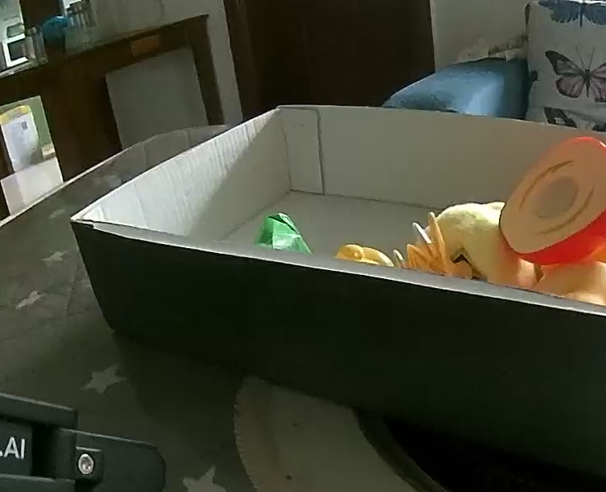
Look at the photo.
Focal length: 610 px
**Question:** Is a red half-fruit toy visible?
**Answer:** yes

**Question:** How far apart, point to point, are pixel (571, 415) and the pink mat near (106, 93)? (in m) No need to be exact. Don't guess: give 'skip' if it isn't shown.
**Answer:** skip

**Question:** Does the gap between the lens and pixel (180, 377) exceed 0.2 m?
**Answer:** yes

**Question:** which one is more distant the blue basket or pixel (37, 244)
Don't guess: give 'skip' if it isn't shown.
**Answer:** skip

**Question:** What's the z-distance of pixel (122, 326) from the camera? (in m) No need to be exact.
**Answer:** 0.32

